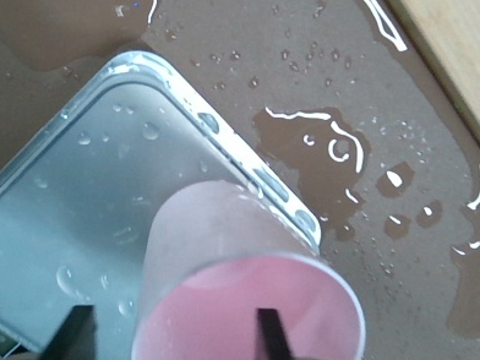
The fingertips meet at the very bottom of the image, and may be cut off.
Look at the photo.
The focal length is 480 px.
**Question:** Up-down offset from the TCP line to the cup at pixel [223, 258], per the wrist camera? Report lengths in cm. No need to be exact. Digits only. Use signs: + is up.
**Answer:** 4

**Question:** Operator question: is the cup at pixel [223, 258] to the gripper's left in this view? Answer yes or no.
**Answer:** no

